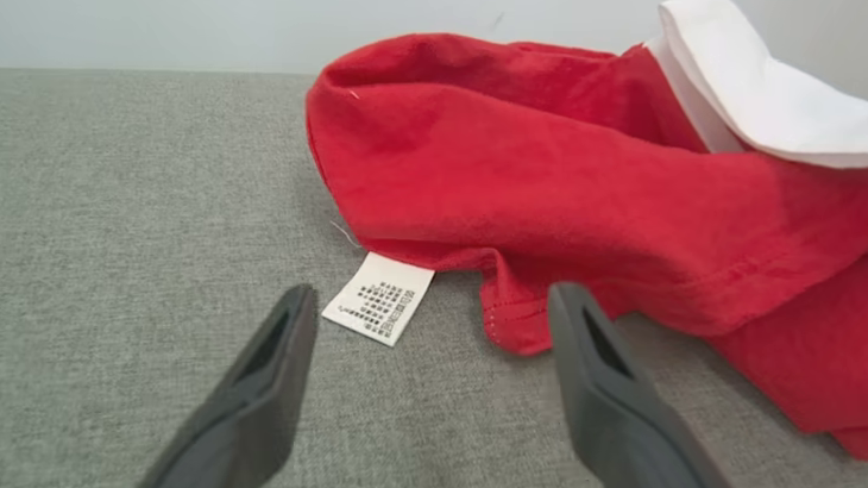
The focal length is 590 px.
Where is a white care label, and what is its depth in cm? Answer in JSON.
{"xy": [376, 304], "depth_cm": 18.7}
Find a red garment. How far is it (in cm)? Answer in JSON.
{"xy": [519, 167], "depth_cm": 18.6}
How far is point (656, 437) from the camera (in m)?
0.07
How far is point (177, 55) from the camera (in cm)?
48.2
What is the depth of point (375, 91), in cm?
19.4
